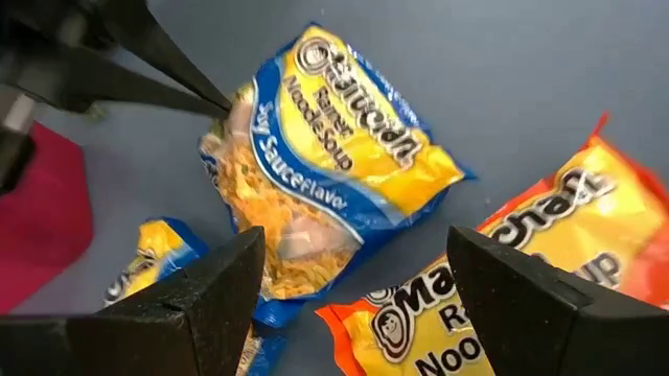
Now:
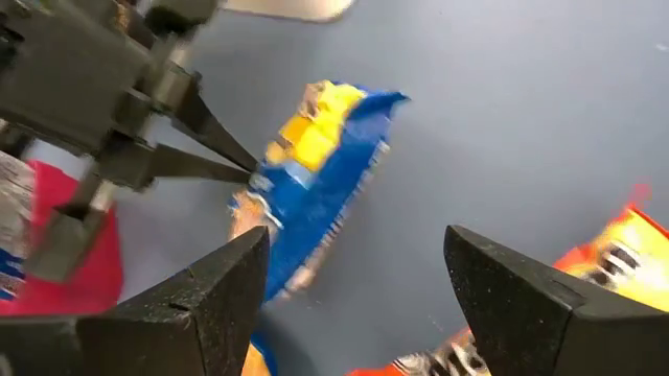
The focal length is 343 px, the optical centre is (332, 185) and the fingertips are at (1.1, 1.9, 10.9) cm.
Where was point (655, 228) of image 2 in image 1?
[618, 153]
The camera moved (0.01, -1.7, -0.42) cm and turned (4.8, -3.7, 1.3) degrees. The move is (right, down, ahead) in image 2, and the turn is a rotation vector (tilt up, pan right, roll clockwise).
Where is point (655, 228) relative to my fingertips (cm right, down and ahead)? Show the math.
In image 1: (618, 153)
Lens distortion: small
With the camera's turn undone = (618, 153) rotated by (-4.8, 3.7, -1.3) degrees = (656, 174)
Shift in y = 174 - 228 = -54 px
Pixels from centre = 174 - 185 = -11 px
Depth = (focal length × move down - pixels from centre × move ahead) / shift = (343 × (-1.7) - (-11) × (-0.42)) / (-54) = (-583.1 - 4.62) / (-54) = -587.72 / (-54) = 10.9 cm
Right of the camera ≈ 10.5 cm
Down from the camera ≈ 1.4 cm
From the fingertips = (right, down, depth) - fingertips = (10.5, 1.4, 10.9) - (1.1, 1.9, 10.9) = (9.4, -0.5, 0.0) cm
Between the fingers? no
